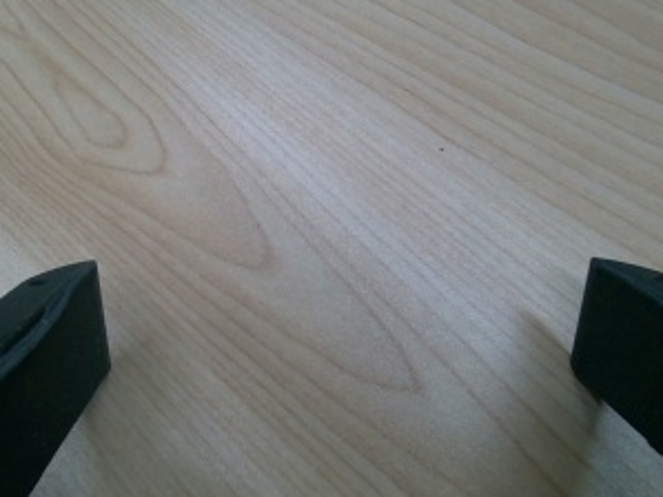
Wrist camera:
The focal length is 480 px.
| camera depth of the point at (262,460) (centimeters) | 10 |
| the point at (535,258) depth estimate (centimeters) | 13 |
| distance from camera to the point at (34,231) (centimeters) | 12 |
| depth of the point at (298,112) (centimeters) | 15 |
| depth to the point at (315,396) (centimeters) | 11 |
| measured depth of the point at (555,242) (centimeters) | 13 |
